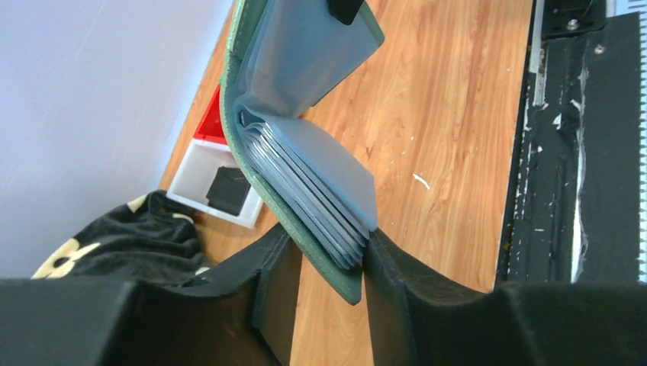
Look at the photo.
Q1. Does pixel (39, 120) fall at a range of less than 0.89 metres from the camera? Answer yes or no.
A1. yes

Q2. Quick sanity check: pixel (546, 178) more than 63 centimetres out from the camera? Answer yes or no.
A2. no

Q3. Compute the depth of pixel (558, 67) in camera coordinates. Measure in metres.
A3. 0.436 metres

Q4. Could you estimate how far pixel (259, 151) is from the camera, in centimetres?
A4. 11.8 centimetres

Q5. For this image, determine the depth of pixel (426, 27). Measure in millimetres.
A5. 559 millimetres

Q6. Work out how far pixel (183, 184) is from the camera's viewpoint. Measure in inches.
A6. 24.0 inches

